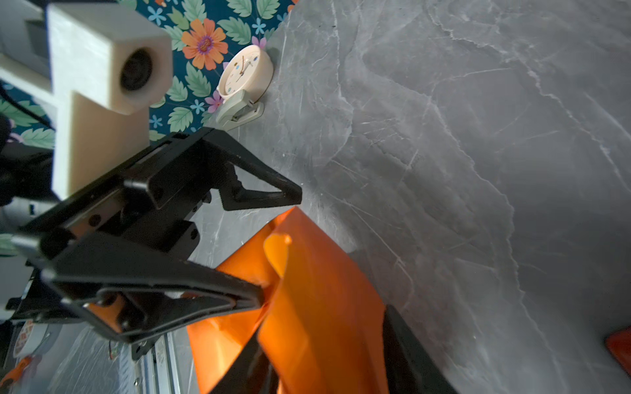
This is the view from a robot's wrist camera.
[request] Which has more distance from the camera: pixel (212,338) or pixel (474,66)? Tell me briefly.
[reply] Of pixel (474,66) and pixel (212,338), the more distant from the viewpoint is pixel (474,66).
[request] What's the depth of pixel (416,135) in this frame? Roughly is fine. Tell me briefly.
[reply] In camera coordinates, pixel (416,135) has a depth of 258 millimeters.
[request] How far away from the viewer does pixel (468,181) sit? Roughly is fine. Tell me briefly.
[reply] The z-distance from the camera to pixel (468,181) is 214 millimeters.
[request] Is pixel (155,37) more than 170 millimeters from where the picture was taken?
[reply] no
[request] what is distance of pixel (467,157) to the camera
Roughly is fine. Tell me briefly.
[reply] From the viewpoint of this photo, pixel (467,157) is 222 millimeters away.
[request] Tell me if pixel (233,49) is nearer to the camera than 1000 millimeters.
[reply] yes
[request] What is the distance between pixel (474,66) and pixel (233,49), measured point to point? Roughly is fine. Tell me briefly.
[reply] As the crow flies, pixel (474,66) to pixel (233,49) is 569 millimeters.
